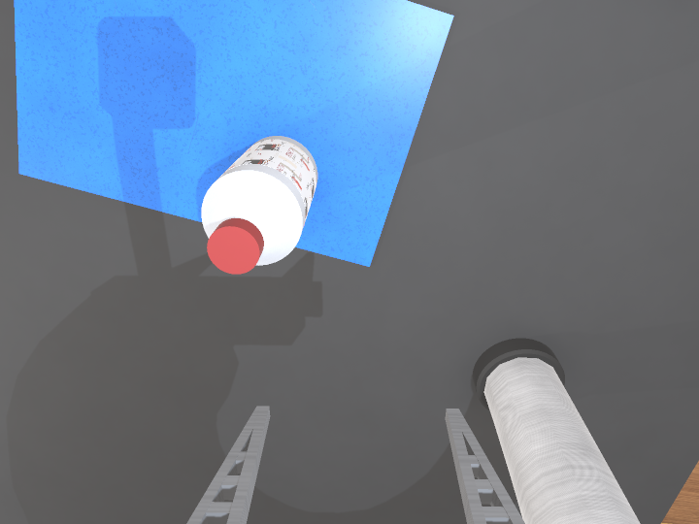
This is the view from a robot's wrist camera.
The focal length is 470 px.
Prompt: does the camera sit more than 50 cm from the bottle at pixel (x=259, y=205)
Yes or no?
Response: No

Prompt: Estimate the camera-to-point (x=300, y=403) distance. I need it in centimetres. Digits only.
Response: 53.0

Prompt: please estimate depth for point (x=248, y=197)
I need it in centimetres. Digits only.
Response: 28.6

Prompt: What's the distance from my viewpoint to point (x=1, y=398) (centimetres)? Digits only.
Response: 54.0

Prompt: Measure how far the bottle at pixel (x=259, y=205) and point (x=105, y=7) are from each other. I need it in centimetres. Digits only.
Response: 22.2

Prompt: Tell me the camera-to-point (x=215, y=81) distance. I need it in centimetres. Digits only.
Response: 38.2

